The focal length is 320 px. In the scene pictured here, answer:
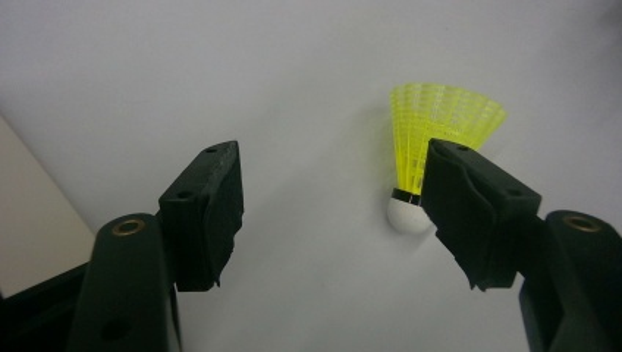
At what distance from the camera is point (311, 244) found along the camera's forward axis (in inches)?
7.63

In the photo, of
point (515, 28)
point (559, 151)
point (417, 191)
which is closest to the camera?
point (417, 191)

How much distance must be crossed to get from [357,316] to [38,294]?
15.8 centimetres

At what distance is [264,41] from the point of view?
0.744ft

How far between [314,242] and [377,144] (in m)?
0.08

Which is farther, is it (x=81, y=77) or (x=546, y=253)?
(x=81, y=77)

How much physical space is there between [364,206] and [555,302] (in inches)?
5.61

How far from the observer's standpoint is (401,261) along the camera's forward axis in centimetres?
19.6

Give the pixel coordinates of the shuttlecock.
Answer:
(433,132)

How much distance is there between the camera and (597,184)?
0.727ft

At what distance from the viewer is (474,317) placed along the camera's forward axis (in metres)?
0.19

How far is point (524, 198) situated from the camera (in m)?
0.07

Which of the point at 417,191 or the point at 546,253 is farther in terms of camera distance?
the point at 417,191

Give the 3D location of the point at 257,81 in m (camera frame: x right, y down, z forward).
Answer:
(-0.037, -0.065, 0.218)

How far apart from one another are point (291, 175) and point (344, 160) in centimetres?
3.6

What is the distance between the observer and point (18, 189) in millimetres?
177

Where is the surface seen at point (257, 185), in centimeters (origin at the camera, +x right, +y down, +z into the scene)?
(-3.4, 0.6, 20.0)

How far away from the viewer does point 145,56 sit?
216mm
